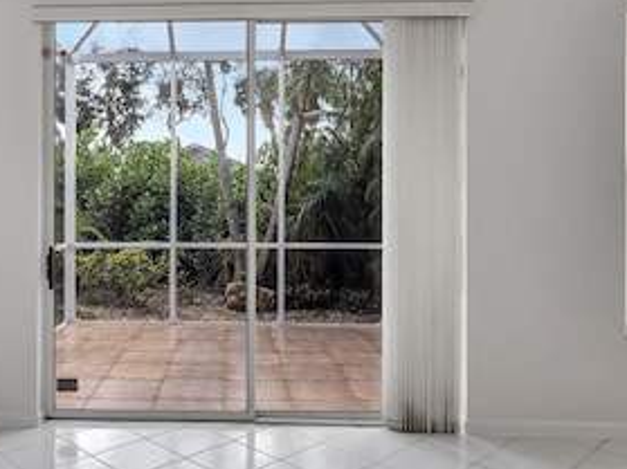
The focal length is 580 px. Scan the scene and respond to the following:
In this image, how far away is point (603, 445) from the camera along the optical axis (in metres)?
3.20

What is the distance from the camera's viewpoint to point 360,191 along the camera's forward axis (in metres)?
5.00

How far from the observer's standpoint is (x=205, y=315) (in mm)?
4769

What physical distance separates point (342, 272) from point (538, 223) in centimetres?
201

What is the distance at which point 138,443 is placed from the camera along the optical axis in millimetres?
2838

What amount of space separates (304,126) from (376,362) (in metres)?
2.01

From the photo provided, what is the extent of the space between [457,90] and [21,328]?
8.64ft

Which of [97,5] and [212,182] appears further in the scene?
[212,182]

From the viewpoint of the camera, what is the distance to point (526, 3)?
3.17 m

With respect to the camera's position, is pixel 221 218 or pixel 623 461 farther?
pixel 221 218

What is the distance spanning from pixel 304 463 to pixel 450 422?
89 cm

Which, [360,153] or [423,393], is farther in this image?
[360,153]

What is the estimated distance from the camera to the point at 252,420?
320cm

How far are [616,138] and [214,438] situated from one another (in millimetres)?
2566

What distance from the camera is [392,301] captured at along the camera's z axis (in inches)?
126

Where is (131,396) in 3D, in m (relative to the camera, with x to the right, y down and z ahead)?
(-1.11, 0.97, 3.38)

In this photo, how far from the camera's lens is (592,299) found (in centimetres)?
328

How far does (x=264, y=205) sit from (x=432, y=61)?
75.7 inches

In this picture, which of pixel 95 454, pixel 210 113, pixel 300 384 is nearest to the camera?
pixel 95 454

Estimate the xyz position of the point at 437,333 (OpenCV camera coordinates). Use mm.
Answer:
(609, 513, 3214)

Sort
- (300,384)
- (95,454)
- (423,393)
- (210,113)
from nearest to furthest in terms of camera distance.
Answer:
(95,454) < (423,393) < (300,384) < (210,113)

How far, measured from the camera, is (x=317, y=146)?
16.4 feet

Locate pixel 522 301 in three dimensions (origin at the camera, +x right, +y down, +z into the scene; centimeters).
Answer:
(104, 34, 325)
